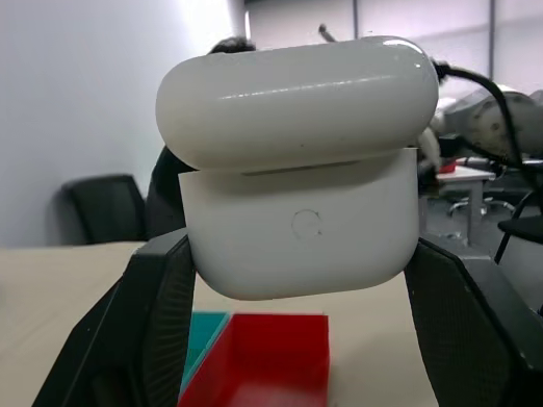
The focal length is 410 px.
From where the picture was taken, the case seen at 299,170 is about 0.084 m away.
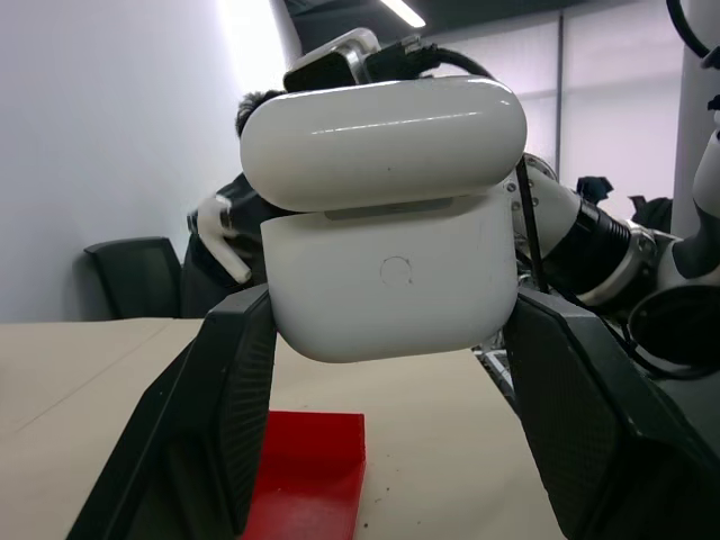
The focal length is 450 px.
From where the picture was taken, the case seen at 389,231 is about 0.085 m away.
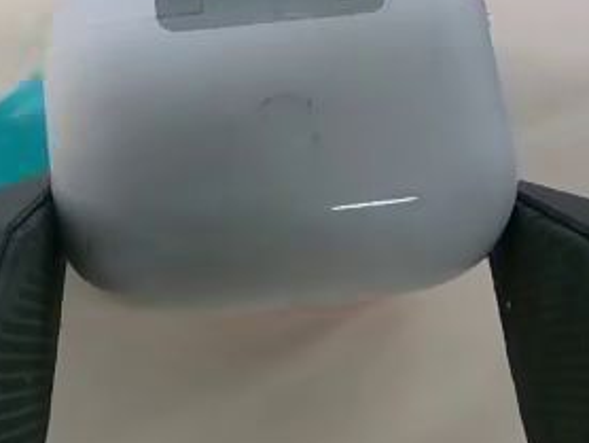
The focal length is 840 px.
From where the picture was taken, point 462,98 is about 0.090 m away.
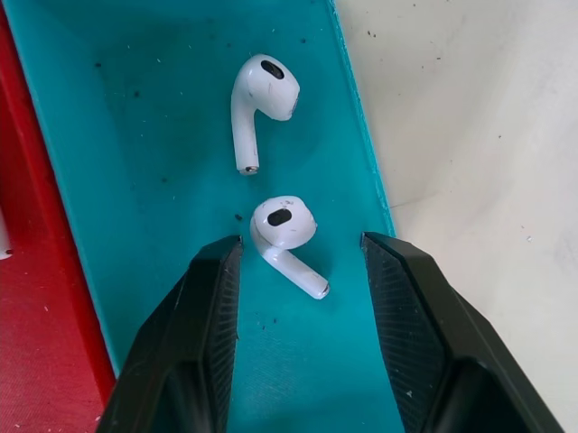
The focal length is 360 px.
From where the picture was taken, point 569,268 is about 0.129 m away.
